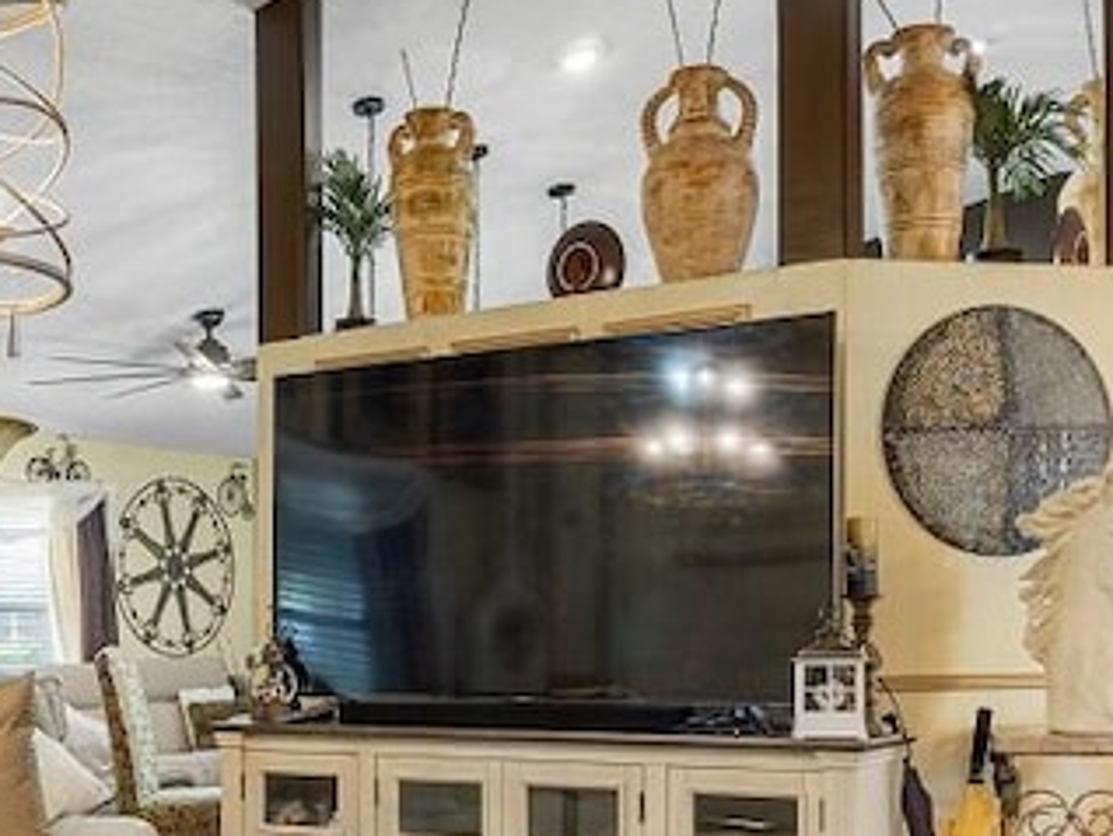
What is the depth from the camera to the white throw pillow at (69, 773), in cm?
449.2
